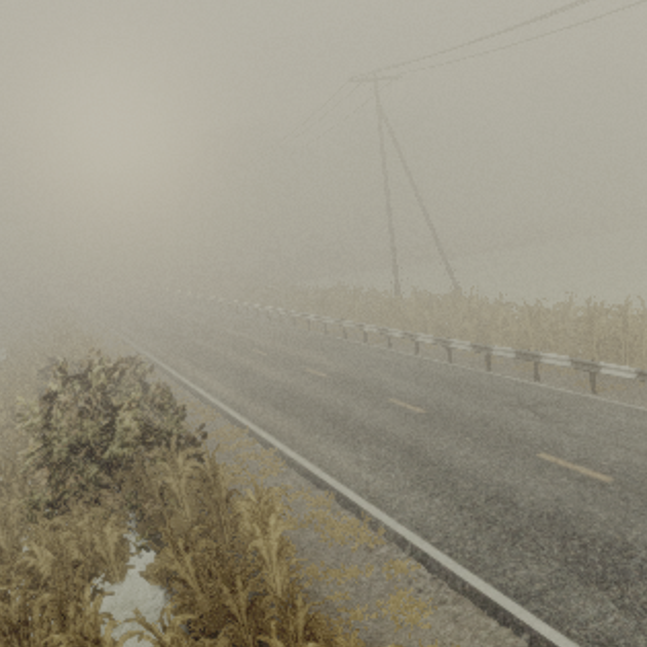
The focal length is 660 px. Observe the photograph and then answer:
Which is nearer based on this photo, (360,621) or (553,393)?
(360,621)

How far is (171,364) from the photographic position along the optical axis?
95.0 feet

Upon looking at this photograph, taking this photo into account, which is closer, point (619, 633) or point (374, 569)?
point (619, 633)

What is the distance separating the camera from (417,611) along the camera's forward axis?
29.7 feet

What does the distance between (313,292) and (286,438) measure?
22911mm

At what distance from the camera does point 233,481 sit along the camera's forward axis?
1476 centimetres

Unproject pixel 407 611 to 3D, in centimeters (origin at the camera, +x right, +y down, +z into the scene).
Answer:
(118, 407, 904)

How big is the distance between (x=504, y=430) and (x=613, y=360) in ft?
18.4

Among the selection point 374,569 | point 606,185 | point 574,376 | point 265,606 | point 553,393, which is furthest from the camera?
point 606,185

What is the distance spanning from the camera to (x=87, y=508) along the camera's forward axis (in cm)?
1219

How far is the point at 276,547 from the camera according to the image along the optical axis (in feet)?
31.1

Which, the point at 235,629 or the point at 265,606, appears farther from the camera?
the point at 265,606

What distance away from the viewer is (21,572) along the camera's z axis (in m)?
10.5

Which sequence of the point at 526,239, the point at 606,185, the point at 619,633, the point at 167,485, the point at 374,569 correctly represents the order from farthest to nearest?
the point at 606,185 > the point at 526,239 > the point at 167,485 > the point at 374,569 > the point at 619,633

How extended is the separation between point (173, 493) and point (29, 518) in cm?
271
